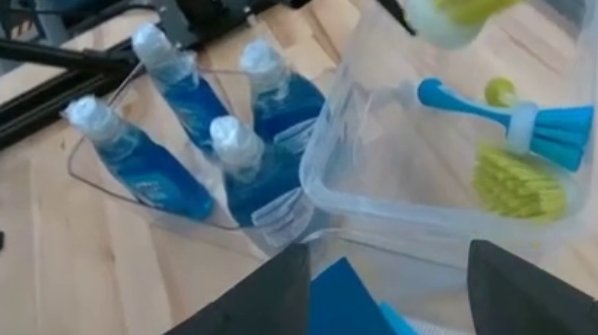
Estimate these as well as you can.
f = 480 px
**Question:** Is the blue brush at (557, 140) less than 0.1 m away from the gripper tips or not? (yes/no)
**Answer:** No

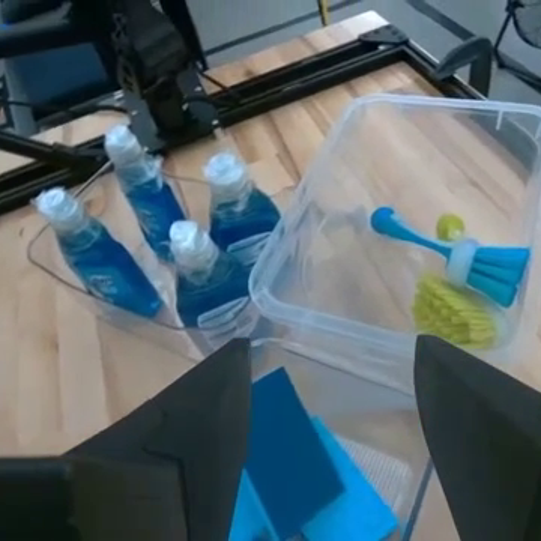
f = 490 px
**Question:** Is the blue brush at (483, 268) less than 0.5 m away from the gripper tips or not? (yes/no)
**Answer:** Yes

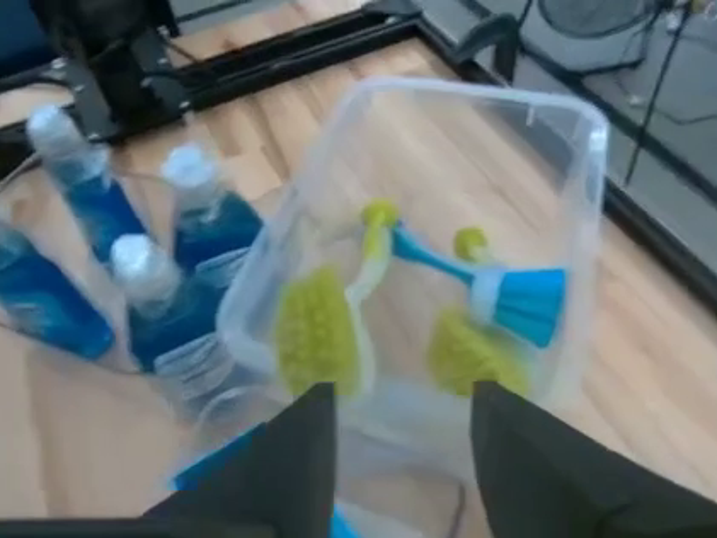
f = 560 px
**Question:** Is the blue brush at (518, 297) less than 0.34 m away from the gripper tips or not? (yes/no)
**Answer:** Yes

